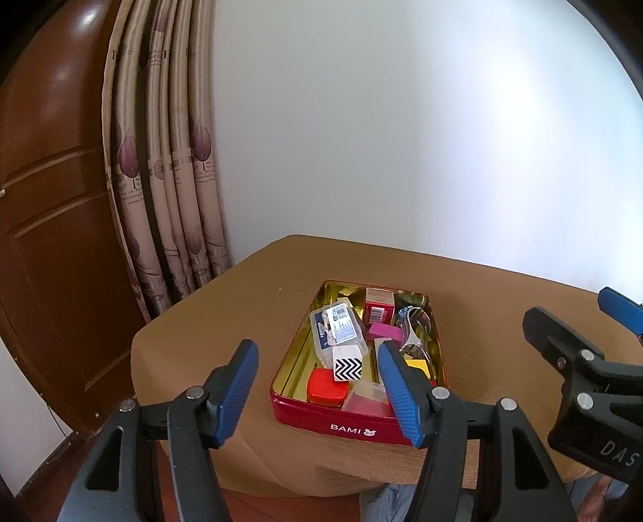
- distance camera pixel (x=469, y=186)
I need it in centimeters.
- 52.9 cm or so.
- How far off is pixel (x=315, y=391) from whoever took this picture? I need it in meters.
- That's 0.240 m.
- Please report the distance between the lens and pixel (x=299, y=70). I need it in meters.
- 0.526 m.
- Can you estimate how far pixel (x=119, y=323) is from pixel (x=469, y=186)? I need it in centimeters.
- The distance is about 112.8 cm.
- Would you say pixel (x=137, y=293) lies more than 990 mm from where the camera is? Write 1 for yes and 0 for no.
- 0
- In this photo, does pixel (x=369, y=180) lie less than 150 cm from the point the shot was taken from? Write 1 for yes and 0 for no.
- 1
